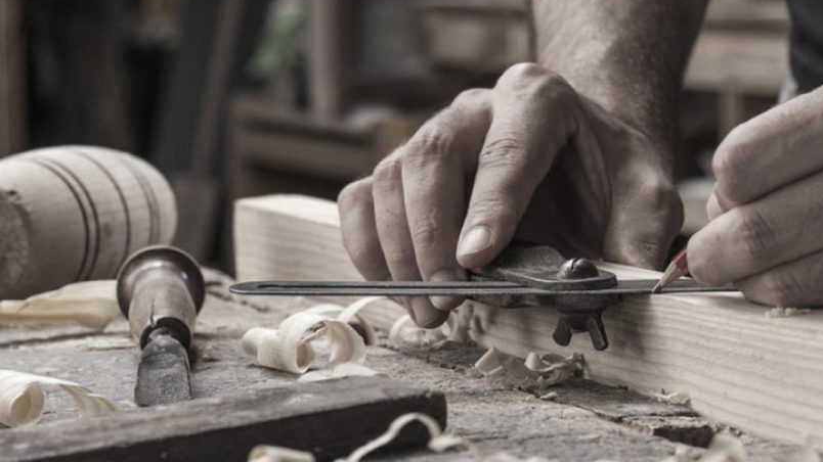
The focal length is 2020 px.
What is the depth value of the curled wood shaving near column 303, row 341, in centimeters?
Roughly 70.1 cm.
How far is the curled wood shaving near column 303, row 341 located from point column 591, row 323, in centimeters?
approx 10.3 cm
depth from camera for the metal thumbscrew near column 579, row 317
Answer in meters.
About 0.673 m from the camera.
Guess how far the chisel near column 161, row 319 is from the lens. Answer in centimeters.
72.2 cm.
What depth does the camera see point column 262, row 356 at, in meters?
It's about 0.708 m away.
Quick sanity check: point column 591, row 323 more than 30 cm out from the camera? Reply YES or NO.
YES
